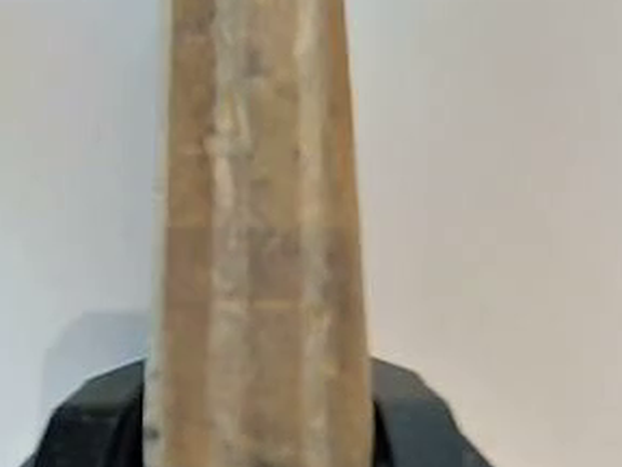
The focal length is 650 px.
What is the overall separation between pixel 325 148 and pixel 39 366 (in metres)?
0.068

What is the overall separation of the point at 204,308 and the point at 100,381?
18mm

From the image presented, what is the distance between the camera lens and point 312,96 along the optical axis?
0.086 m

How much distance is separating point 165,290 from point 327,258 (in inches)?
0.74

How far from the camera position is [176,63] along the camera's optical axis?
3.47 inches

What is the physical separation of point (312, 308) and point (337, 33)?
0.039 metres

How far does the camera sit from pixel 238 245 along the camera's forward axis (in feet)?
0.248

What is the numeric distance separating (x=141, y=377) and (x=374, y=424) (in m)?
0.029

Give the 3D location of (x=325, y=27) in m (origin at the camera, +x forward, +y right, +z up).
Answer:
(0.091, 0.002, 0.026)

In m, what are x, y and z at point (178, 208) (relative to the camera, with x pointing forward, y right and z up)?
(0.078, -0.016, 0.003)

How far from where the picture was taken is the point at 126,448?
6.7 centimetres

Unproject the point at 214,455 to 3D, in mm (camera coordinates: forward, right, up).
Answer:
(66, -10, -23)

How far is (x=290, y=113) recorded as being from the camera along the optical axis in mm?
84

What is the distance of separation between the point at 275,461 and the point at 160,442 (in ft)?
0.041

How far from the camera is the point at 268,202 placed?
79mm

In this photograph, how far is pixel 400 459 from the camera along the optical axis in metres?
0.065

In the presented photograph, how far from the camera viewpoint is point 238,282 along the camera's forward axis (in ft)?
0.242

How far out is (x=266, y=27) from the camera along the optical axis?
3.57 inches
